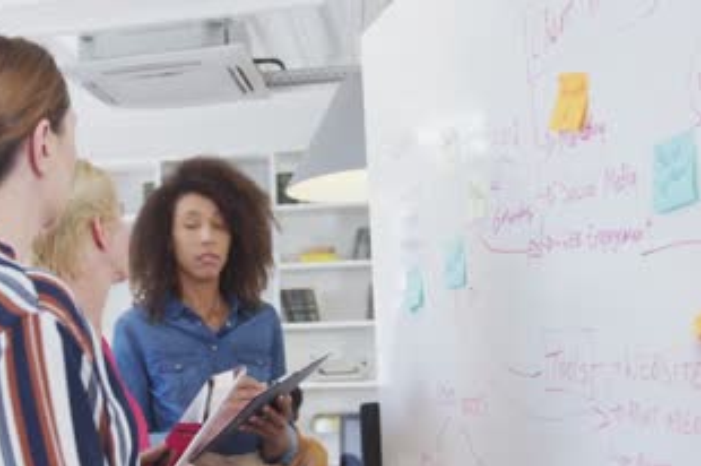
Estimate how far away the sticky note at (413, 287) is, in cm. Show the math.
Opposite edges: (413, 267), (415, 312)
Physical size: about 7.5 cm
Size in pixels = sqrt((415 - 413)^2 + (312 - 267)^2) = 45 px
Focal length: about 900 px
Distance = focal length * physical size / size in pixels = 900 * 7.5 / 45 = 150.0 cm
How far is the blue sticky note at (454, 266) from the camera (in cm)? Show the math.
Opposite edges: (456, 237), (456, 289)
Physical size: about 7.6 cm
Size in pixels = 289 - 237 = 52 px
Distance = focal length * physical size / size in pixels = 900 * 7.6 / 52 = 131.5 cm
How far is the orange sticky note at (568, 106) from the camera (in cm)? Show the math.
Opposite edges: (573, 71), (566, 133)
Physical size: about 6.9 cm
Size in pixels = sqrt((573 - 566)^2 + (133 - 71)^2) = 62 px
Distance = focal length * physical size / size in pixels = 900 * 6.9 / 62 = 100.2 cm
